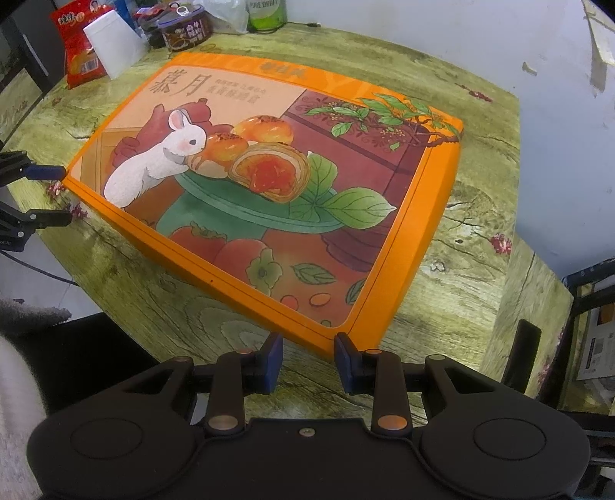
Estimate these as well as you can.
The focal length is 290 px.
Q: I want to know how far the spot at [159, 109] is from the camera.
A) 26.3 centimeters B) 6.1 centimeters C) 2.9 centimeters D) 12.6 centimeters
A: A)
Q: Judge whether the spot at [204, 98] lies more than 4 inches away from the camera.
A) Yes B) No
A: A)
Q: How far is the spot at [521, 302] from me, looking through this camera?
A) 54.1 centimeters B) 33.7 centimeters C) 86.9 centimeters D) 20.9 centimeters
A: A)
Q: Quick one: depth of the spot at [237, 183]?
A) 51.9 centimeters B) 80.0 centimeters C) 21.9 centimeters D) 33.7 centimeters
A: C)
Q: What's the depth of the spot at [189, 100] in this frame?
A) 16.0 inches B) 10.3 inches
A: B)
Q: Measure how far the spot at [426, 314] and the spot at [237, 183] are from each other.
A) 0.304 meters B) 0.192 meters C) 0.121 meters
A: B)
